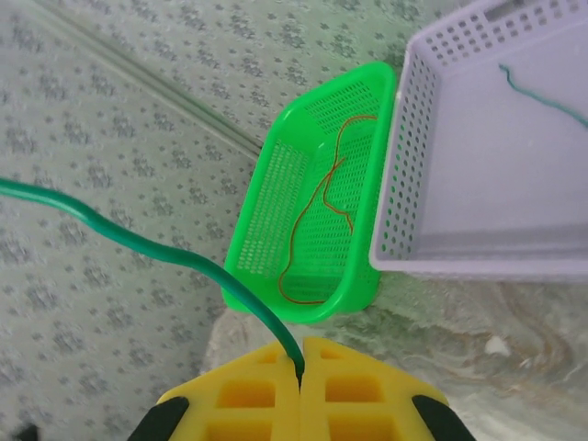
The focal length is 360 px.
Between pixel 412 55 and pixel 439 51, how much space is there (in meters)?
0.045

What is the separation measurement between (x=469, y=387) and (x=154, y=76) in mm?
771

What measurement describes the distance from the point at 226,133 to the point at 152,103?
0.579ft

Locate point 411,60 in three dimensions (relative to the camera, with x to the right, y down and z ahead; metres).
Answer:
(0.155, -0.216, 0.478)

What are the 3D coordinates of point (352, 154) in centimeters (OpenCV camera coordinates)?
(9.6, -11.1, 60.4)

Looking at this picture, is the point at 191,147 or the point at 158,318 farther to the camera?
the point at 191,147

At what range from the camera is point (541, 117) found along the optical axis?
1.290 ft

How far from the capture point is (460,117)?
47.4cm

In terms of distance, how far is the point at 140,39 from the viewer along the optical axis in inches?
26.57

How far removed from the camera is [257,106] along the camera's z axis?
0.779m

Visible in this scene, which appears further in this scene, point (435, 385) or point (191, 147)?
point (191, 147)

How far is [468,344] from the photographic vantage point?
35.8cm

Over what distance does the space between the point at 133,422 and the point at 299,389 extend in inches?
28.98

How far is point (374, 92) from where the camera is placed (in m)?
0.535

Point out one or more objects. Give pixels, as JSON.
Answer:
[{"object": "teal cable", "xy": [542, 96]}]

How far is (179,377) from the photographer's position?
723 mm

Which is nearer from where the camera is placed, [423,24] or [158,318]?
[423,24]

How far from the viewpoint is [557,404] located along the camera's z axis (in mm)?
290
